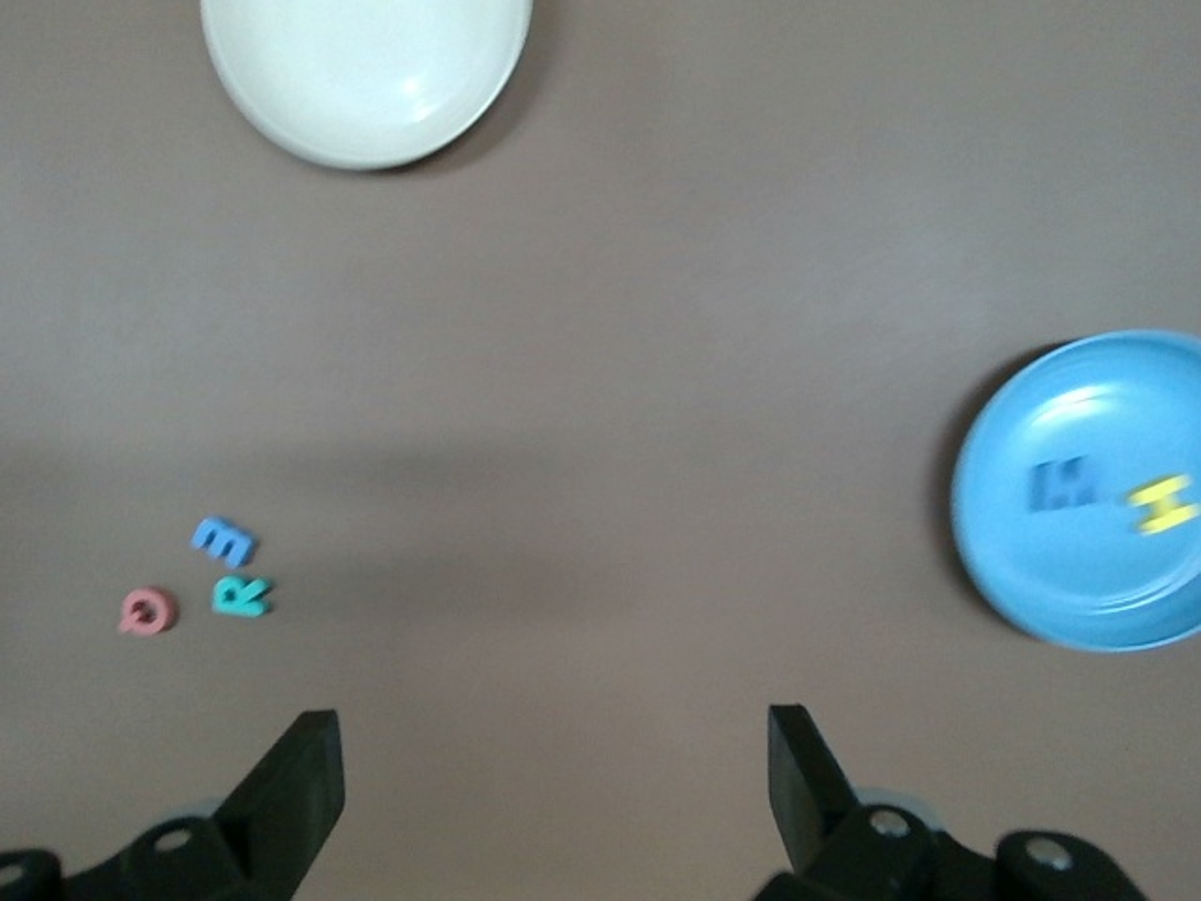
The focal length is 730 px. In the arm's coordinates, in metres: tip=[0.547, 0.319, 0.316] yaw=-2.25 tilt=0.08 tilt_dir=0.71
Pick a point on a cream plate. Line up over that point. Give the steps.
Cream plate: pixel (366, 68)
Spot straight below the gripper: (622, 495)
Gap right in the picture: about -0.159 m
Gap up in the picture: about 0.272 m
Picture right, in the arm's axes = (cos(yaw), sin(yaw)) = (cos(-2.25), sin(-2.25)) = (-0.628, -0.778)
Picture up, in the arm's axes = (-sin(yaw), cos(yaw)) = (0.778, -0.628)
Move = gap right * picture right + gap up * picture up = -0.159 * (-0.628, -0.778) + 0.272 * (0.778, -0.628) = (0.311, -0.047) m
New position = tip + move = (0.547, 0.319) + (0.311, -0.047) = (0.858, 0.272) m
Length of the move = sqrt(0.311^2 + (-0.047)^2) = 0.315 m
Lined up to begin with (within 0.02 m)? 0.315 >= 0.02, so no
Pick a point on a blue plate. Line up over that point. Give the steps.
Blue plate: pixel (1051, 582)
Spot straight below the gripper: (622, 495)
Gap right in the picture: about 0.275 m
Gap up in the picture: about -0.056 m
Picture right, in the arm's axes = (cos(yaw), sin(yaw)) = (cos(-2.25), sin(-2.25)) = (-0.628, -0.778)
Picture up, in the arm's axes = (-sin(yaw), cos(yaw)) = (0.778, -0.628)
Move = gap right * picture right + gap up * picture up = 0.275 * (-0.628, -0.778) + (-0.056) * (0.778, -0.628) = (-0.216, -0.179) m
New position = tip + move = (0.547, 0.319) + (-0.216, -0.179) = (0.331, 0.140) m
Length of the move = sqrt((-0.216)^2 + (-0.179)^2) = 0.281 m
Lined up to begin with (within 0.02 m)? 0.281 >= 0.02, so no
